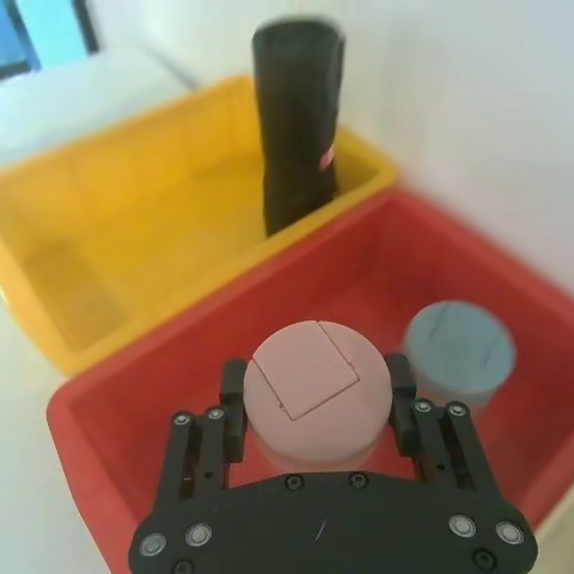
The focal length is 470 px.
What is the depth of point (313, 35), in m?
0.233
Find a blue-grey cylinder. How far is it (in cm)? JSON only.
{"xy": [459, 348], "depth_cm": 21.3}
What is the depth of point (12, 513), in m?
0.249
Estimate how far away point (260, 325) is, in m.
0.285
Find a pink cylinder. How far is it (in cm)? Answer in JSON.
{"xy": [313, 401], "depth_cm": 15.4}
